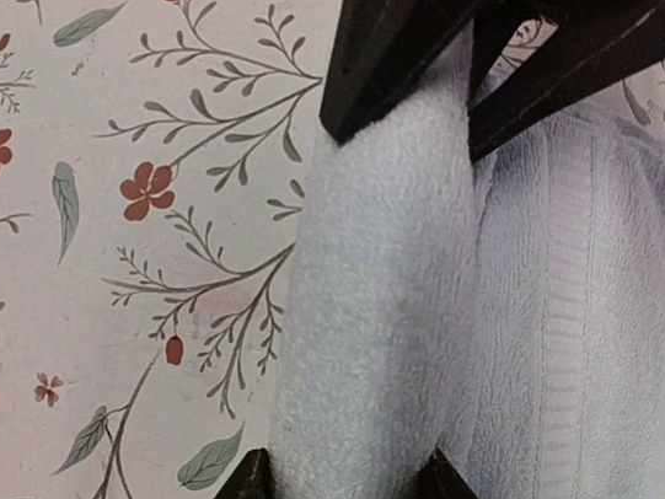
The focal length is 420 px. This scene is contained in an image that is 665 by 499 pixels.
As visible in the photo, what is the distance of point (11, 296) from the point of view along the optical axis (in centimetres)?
10.4

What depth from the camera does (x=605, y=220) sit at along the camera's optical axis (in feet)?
0.450

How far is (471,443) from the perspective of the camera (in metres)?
0.113

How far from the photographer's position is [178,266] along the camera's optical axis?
116 mm

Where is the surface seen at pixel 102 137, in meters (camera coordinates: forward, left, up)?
(0.117, 0.073, 0.036)

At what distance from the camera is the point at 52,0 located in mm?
119

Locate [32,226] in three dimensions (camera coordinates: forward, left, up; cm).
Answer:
(10.9, 9.4, 0.7)

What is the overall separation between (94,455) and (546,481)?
14.5cm

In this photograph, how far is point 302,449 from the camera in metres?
0.078

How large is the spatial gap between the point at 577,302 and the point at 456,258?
0.078m

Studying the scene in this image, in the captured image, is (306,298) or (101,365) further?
(101,365)

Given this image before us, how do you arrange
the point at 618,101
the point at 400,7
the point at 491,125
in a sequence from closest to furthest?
1. the point at 400,7
2. the point at 491,125
3. the point at 618,101

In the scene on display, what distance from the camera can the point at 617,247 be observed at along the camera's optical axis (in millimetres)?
135

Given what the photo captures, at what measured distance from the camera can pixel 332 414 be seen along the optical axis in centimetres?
7.7

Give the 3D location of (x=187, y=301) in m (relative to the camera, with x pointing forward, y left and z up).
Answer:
(0.115, 0.042, -0.015)

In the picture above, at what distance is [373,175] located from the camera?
8.4 cm

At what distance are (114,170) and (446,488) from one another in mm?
123

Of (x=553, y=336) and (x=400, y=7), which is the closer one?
(x=400, y=7)

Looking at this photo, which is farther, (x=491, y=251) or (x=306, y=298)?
(x=491, y=251)

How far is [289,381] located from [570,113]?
146mm

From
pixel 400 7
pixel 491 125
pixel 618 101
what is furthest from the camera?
pixel 618 101

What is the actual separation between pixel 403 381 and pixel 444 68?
69 mm
